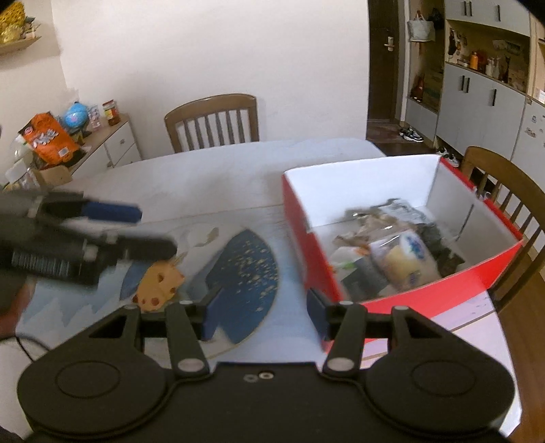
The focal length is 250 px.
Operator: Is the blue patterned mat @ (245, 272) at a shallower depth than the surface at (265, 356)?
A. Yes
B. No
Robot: B
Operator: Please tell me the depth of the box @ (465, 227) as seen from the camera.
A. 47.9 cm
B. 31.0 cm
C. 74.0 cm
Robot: B
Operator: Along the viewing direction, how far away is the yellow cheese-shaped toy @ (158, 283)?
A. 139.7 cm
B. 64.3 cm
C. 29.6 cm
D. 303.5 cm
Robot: C
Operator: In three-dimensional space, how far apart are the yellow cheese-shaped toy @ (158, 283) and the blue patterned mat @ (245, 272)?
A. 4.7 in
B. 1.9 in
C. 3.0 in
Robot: A
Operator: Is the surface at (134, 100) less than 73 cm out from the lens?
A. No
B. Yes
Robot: A
